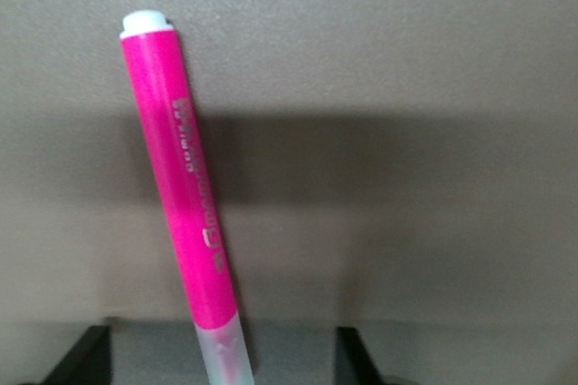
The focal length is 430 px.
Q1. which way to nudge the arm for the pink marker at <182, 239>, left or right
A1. Left.

